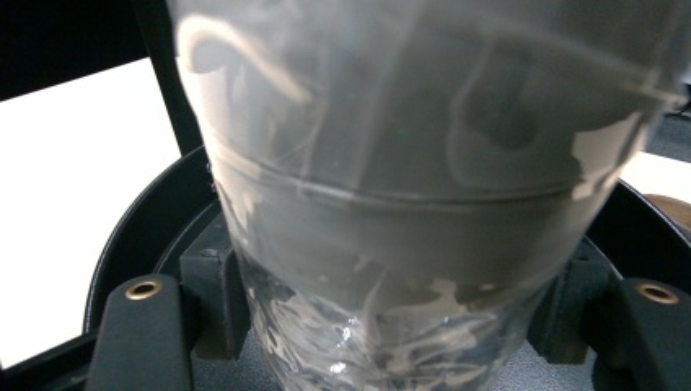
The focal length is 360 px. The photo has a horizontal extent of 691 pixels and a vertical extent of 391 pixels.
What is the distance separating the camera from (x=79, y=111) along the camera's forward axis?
1.082ft

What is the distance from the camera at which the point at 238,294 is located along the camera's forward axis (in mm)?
79

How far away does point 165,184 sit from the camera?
18.6 centimetres

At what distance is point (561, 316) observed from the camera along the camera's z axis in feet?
0.241

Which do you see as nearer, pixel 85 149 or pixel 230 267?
pixel 230 267

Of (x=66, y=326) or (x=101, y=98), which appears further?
(x=101, y=98)

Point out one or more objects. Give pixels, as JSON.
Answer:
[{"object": "cup", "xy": [424, 196]}]

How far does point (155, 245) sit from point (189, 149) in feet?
0.193

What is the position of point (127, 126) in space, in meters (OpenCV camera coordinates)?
(-0.191, -0.061, 0.311)

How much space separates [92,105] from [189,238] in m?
0.239

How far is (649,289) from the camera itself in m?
0.066

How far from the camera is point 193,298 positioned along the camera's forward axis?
0.236 ft

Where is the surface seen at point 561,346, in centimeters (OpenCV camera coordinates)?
(4.6, 3.2, 7.5)

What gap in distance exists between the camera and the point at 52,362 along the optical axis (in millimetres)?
61

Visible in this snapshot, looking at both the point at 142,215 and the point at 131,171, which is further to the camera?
the point at 131,171

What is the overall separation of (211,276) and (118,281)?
4.20 inches

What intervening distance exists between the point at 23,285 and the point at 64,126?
18.6 centimetres

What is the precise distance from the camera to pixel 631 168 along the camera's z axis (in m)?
0.266
